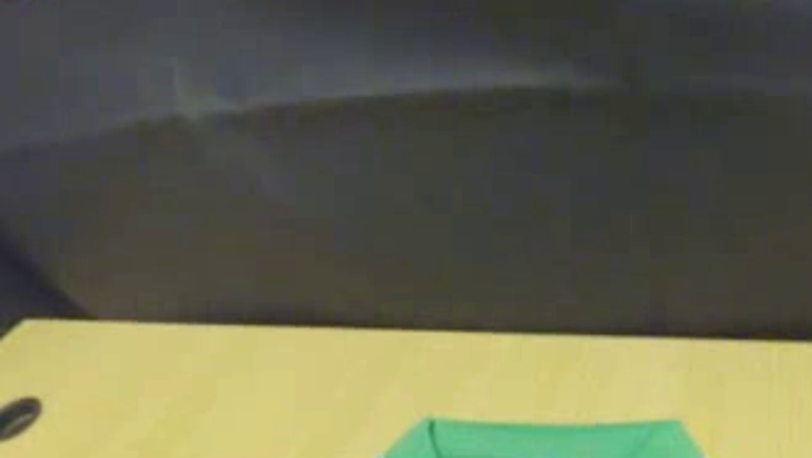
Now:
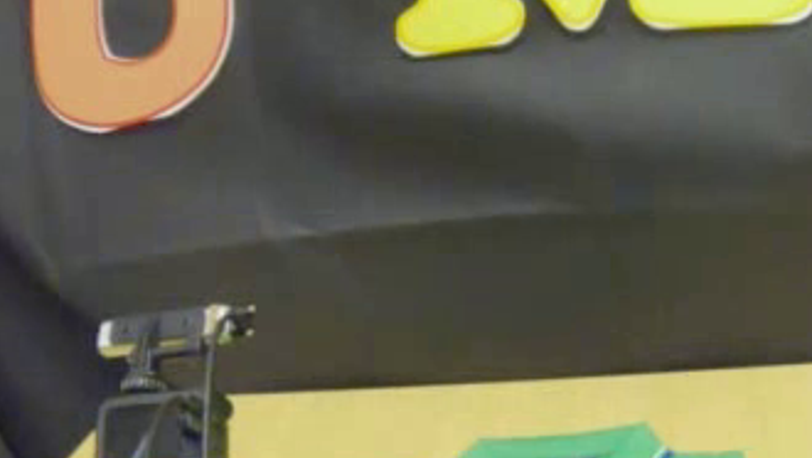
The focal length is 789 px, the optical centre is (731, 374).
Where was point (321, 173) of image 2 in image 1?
[254, 30]
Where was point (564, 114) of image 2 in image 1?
out of view
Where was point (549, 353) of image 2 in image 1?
[551, 300]
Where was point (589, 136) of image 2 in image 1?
out of view
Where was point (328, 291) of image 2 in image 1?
[255, 195]
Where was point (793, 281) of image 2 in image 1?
out of view
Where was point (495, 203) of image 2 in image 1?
[488, 74]
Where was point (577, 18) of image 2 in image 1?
out of view
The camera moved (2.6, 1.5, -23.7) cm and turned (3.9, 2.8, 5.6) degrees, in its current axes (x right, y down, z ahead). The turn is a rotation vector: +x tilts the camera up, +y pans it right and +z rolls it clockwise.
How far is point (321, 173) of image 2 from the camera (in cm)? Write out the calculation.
Same point in image 1: (254, 30)
Lens distortion: too large to triangulate
Depth by eye ~ 63.1 cm
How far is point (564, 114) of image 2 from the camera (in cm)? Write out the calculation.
Same point in image 1: out of view, so can't triangulate
Depth by eye ~ 62.5 cm
